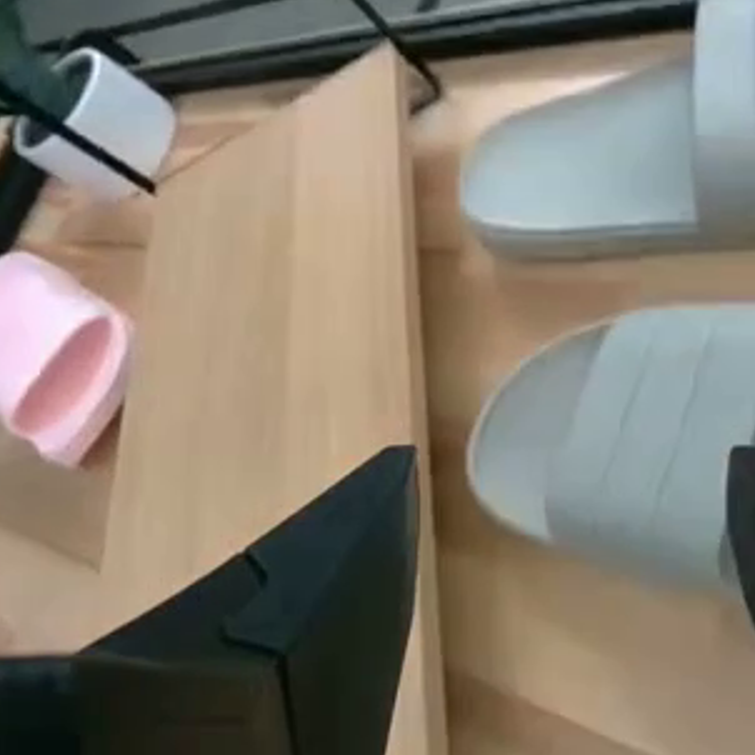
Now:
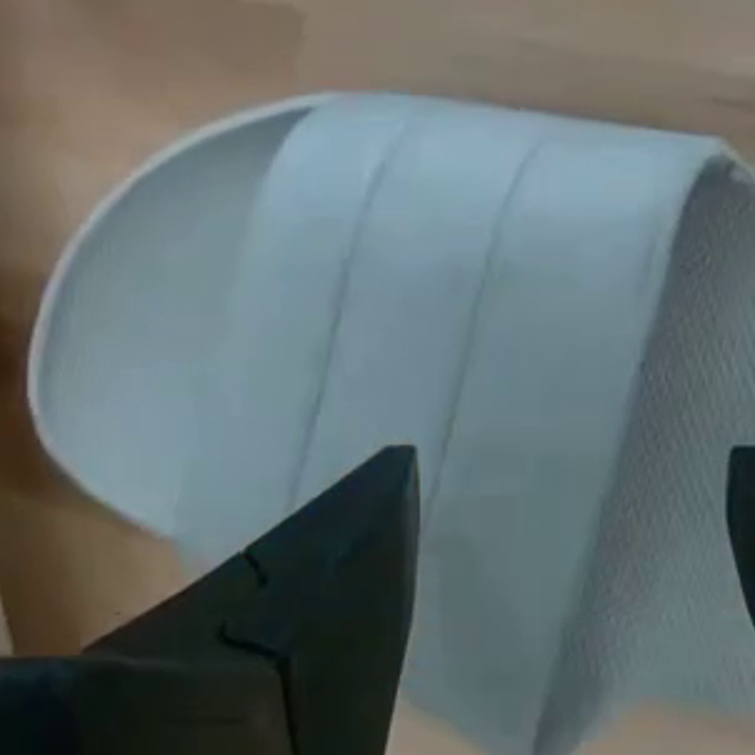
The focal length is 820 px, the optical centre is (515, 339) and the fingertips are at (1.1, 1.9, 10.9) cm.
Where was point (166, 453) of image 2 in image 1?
[531, 489]
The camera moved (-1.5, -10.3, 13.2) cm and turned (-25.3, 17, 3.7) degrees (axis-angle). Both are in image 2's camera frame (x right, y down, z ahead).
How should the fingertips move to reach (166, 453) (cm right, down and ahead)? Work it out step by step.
Match in image 1: (531, 489)
Lens distortion: small
Corrected for the turn = (531, 489) rotated by (25.3, -17, -3.7) degrees = (274, 123)
Parallax in y = 123 - 453 = -330 px
Pixels from centre = 123 - 339 = -216 px
Depth = (focal length * move down - pixels from centre * move ahead) / parallax = (820 * (-10.3) - (-216) * 13.2) / (-330) = (-8446 - (-2851.2)) / (-330) = -5594.8 / (-330) = 17.0 cm
Right of the camera = (x - centre x) * depth / focal length = (166 - 515) * 17.0 / 820 = -7.2 cm
Down from the camera = (y - centre y) * depth / focal length = (453 - 339) * 17.0 / 820 = 2.4 cm
From the fingertips = (right, down, depth) - fingertips = (-7.2, 2.4, 17.0) - (1.1, 1.9, 10.9) = (-8.3, 0.5, 6.1) cm
Between the fingers? no
